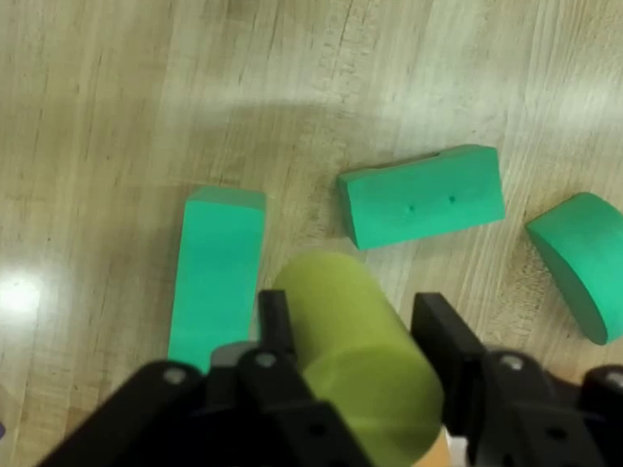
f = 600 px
Measured along its longest side, the small green bridge block at pixel (423, 195) is about 78 mm.
The span of the small green bridge block at pixel (423, 195) from edge to edge is 39 mm.
The real-world distance between the green half-round block at pixel (607, 269) and the small green bridge block at pixel (423, 195) is approximately 100 mm.
Looking at the small green bridge block at pixel (423, 195) and the yellow-green cylinder, what sits nearer the lens is the yellow-green cylinder.
